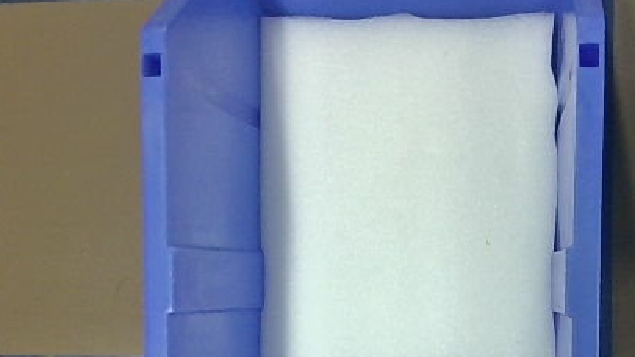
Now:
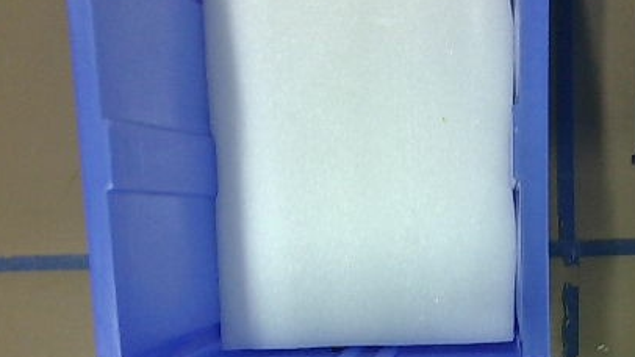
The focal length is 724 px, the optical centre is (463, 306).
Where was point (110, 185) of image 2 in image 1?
[170, 309]
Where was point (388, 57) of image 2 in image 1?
[436, 181]
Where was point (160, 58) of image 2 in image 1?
[221, 183]
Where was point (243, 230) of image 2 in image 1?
[287, 342]
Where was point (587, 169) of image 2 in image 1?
[624, 291]
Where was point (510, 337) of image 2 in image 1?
out of view
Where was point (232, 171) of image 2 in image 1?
[280, 285]
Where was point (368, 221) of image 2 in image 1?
[410, 337]
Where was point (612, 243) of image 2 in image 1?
out of view
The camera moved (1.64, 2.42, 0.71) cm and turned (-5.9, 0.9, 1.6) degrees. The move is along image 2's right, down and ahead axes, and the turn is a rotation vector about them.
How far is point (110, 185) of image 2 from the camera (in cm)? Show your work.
Match in image 1: (170, 309)
Lens distortion: small
With the camera's turn undone = (170, 309) rotated by (5.9, -0.9, -1.6) degrees = (155, 242)
Disparity in y = 242 - 185 = 57 px
Pixels from centre = 242 - 306 = -64 px
Depth = (focal length * move down - pixels from centre * move ahead) / disparity = (724 * 2.42 - (-64) * 0.71) / 57 = (1752.08 - (-45.44)) / 57 = 1797.52 / 57 = 31.5 cm
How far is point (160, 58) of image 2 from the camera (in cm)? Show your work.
Match in image 1: (221, 183)
Lens distortion: small
With the camera's turn undone = (221, 183) rotated by (5.9, -0.9, -1.6) degrees = (198, 111)
Disparity in y = 111 - 58 = 53 px
Pixels from centre = 111 - 306 = -195 px
Depth = (focal length * move down - pixels from centre * move ahead) / disparity = (724 * 2.42 - (-195) * 0.71) / 53 = (1752.08 - (-138.45)) / 53 = 1890.53 / 53 = 35.7 cm
